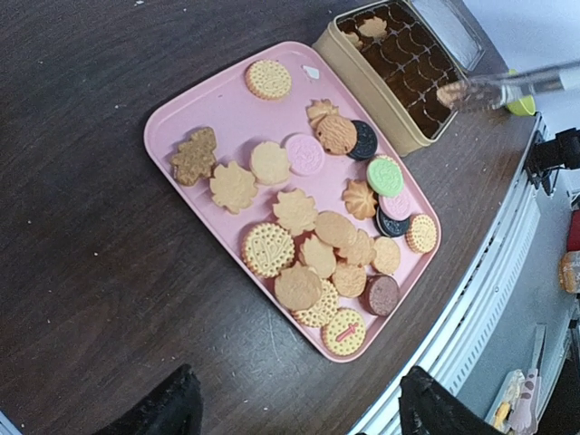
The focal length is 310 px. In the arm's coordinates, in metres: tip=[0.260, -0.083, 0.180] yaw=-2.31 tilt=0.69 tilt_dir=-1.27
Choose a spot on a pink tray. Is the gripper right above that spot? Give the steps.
Pink tray: pixel (245, 120)
Where the gripper would land: (223, 316)
Offset right in the picture ≈ 0.012 m
Offset up in the picture ≈ 0.184 m
Picture right, in the arm's axes = (cos(yaw), sin(yaw)) = (cos(-2.31), sin(-2.31)) = (-0.674, -0.739)
Picture up, in the arm's axes = (-sin(yaw), cos(yaw)) = (0.739, -0.674)
Move = offset right × picture right + offset up × picture up = 0.012 × (-0.674, -0.739) + 0.184 × (0.739, -0.674) = (0.128, -0.133) m
Target = tip + move = (0.260, -0.083) + (0.128, -0.133) = (0.388, -0.216) m
Length of the move = √(0.128² + (-0.133)²) = 0.185 m
Lined up (within 0.02 m)? 0.185 ≥ 0.02, so no
